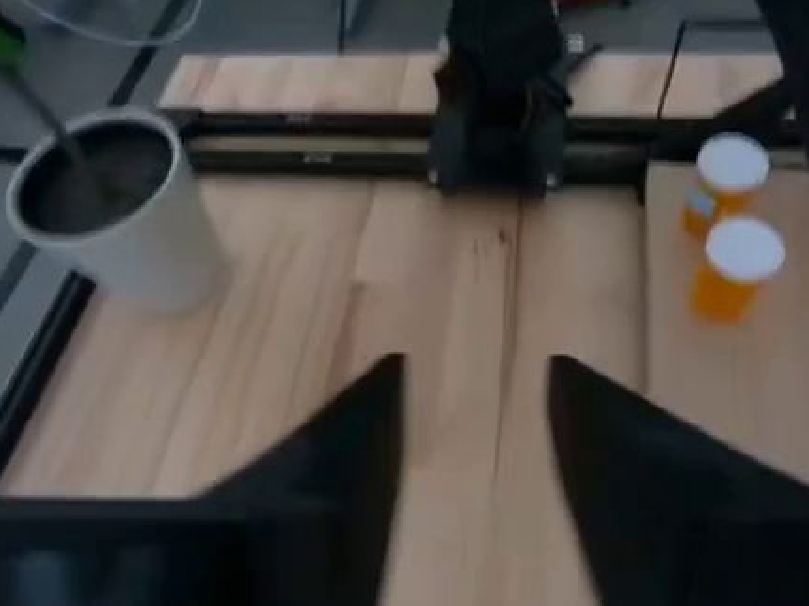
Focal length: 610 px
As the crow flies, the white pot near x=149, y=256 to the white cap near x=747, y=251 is 42.5 centimeters.
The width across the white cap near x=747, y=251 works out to 4.6 centimeters.
